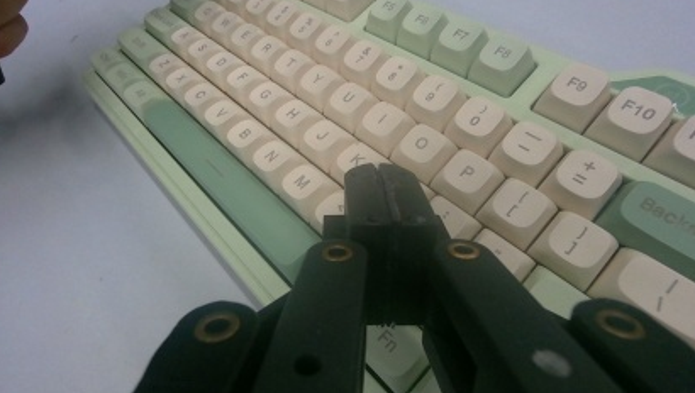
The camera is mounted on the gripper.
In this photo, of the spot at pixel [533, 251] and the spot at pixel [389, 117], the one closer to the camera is the spot at pixel [533, 251].
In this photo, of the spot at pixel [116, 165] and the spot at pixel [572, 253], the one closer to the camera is the spot at pixel [572, 253].
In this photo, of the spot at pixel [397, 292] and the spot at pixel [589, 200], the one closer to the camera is the spot at pixel [397, 292].
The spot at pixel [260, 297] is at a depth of 12.4 centimeters.
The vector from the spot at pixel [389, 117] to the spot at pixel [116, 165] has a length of 15.6 centimeters.
